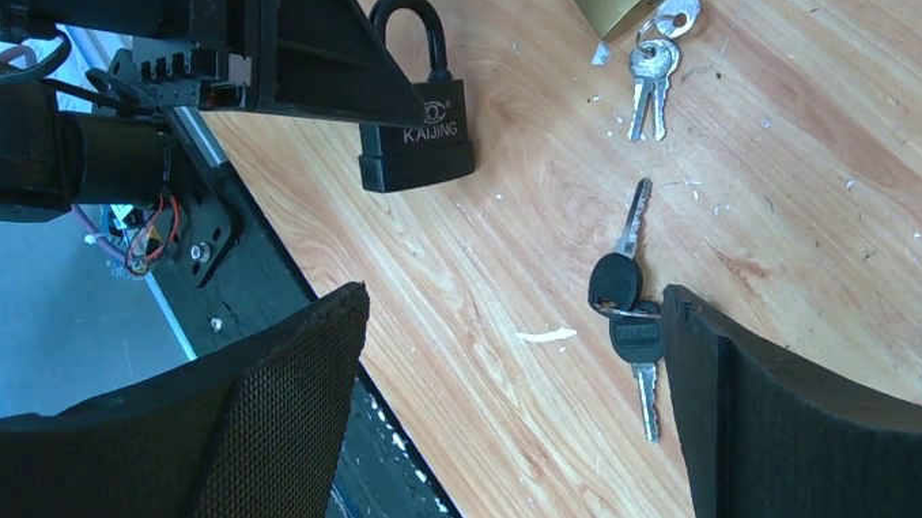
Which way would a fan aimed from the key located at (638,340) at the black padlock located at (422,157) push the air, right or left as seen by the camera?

left

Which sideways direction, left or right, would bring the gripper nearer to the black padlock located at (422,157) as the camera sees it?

left

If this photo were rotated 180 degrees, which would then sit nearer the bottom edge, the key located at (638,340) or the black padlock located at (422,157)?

the black padlock

